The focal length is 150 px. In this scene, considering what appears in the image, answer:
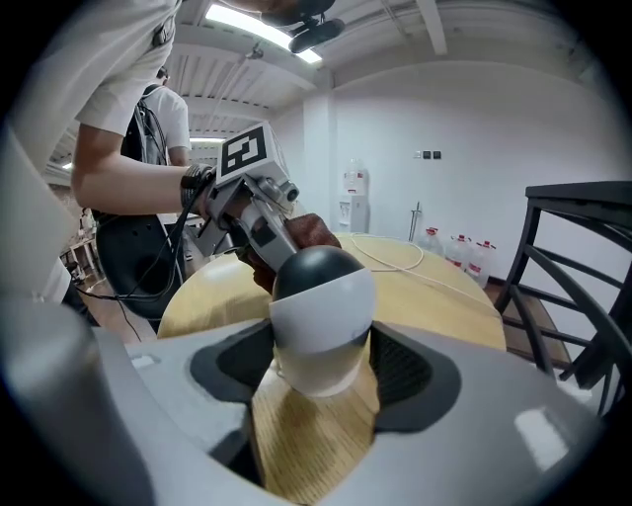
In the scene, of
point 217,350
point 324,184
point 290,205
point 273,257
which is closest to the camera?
point 217,350

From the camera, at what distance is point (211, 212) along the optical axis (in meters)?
0.13

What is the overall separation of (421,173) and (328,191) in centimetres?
127.0

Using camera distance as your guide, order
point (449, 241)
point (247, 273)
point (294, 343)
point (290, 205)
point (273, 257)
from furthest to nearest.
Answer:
point (449, 241) > point (247, 273) > point (290, 205) > point (273, 257) > point (294, 343)

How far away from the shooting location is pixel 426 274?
0.27 meters

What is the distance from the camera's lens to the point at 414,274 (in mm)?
270

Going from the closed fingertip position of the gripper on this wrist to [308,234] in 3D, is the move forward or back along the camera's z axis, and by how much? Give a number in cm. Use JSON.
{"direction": "forward", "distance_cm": 4.8}

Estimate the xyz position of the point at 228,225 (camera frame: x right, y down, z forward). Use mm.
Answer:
(-102, -21, 150)

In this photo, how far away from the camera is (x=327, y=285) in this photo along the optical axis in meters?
0.07

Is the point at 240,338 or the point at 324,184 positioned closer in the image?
the point at 240,338

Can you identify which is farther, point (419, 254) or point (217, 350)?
point (419, 254)

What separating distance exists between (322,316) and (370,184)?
2119mm

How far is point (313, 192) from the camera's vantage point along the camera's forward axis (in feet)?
7.77

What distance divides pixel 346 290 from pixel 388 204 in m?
2.03

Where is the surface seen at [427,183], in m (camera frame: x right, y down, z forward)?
(1.238, -0.711, 1.466)

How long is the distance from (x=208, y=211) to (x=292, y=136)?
3.11 metres

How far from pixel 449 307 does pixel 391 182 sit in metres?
1.91

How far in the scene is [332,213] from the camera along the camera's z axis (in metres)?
2.26

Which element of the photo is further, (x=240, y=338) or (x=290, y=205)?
(x=290, y=205)

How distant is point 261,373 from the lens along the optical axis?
0.07 metres

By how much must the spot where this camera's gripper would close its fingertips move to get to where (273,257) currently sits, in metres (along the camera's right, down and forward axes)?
(-0.035, -0.041, 0.023)

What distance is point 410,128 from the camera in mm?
1365

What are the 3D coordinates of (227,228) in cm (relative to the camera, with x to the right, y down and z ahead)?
(-10.2, -1.7, 14.9)

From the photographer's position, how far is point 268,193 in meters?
0.14

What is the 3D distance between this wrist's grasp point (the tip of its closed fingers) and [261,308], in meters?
0.14

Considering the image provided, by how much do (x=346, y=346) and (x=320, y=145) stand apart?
249.1cm

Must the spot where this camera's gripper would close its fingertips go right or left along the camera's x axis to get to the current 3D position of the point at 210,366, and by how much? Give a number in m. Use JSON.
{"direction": "left", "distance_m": 0.033}
